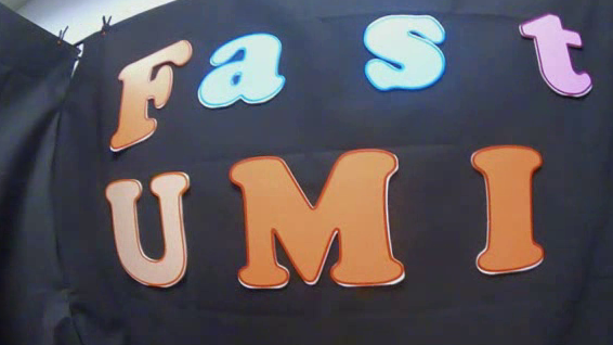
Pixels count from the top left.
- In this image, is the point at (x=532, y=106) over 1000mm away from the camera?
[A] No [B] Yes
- A
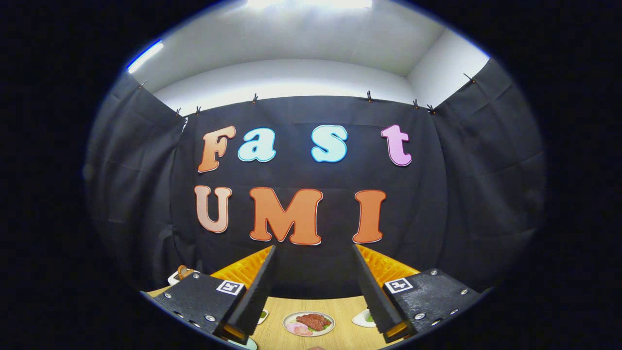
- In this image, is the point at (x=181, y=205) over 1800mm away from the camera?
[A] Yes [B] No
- B
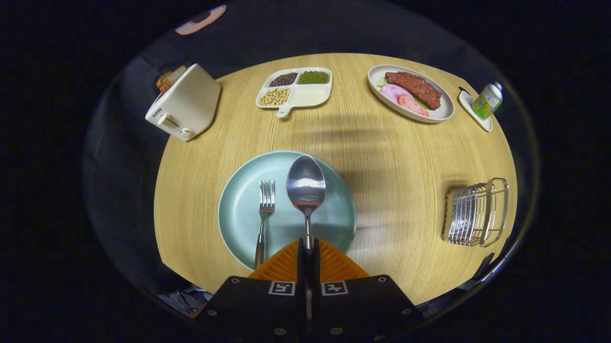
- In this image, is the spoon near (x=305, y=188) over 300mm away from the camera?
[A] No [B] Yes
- A
